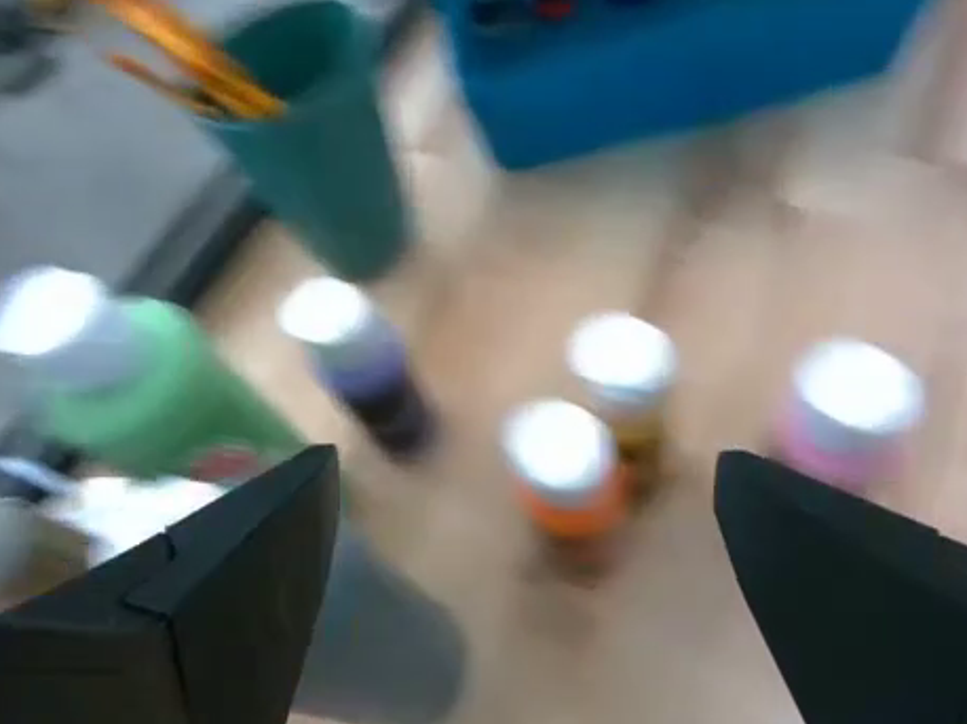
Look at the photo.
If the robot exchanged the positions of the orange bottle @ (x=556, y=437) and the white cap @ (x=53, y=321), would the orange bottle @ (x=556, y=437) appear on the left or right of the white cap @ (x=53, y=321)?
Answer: left
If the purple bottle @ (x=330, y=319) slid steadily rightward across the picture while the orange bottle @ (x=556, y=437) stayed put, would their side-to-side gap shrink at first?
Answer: yes
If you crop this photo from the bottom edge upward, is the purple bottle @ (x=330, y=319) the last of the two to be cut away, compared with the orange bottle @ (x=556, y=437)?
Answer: yes
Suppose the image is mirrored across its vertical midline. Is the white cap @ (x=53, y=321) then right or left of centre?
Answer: right
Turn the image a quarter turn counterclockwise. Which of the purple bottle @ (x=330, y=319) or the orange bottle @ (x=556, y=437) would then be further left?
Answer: the purple bottle
